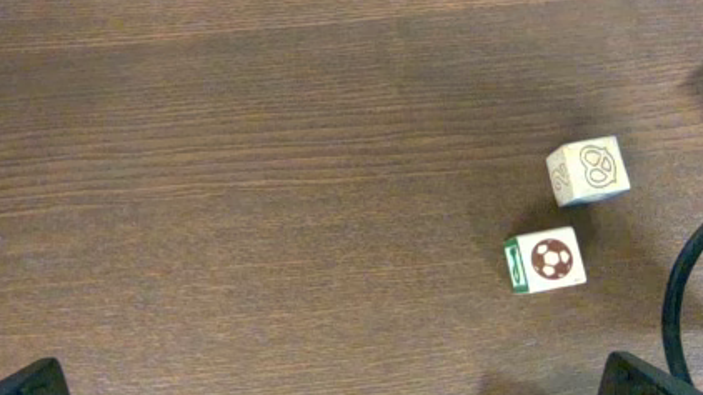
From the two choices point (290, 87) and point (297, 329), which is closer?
point (297, 329)

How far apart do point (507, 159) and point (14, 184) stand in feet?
0.99

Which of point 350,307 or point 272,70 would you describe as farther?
point 272,70

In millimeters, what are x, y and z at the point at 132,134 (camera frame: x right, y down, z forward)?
(-136, -39, 332)

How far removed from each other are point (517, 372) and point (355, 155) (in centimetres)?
15.4

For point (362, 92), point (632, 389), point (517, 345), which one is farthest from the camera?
point (362, 92)

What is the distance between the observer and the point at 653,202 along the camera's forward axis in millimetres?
320

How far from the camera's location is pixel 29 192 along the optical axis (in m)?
0.33

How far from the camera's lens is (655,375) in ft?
0.28

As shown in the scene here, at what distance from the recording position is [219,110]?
1.098ft

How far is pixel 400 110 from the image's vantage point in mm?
333

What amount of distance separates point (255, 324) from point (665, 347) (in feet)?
0.75

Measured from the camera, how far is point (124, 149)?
33.0cm

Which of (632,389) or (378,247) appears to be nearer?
(632,389)

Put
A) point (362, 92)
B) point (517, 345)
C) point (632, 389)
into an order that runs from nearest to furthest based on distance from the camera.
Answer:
point (632, 389)
point (517, 345)
point (362, 92)

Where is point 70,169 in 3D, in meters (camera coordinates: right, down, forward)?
(-0.173, -0.018, 0.328)

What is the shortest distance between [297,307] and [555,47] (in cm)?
22.6

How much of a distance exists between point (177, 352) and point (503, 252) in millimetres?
196

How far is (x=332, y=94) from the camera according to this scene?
0.34m

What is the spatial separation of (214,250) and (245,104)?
0.09m

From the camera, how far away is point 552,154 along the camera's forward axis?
30.8cm

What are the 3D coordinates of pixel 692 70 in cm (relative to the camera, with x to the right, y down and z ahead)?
(21.1, -7.8, 33.7)

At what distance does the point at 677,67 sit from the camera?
0.34 m
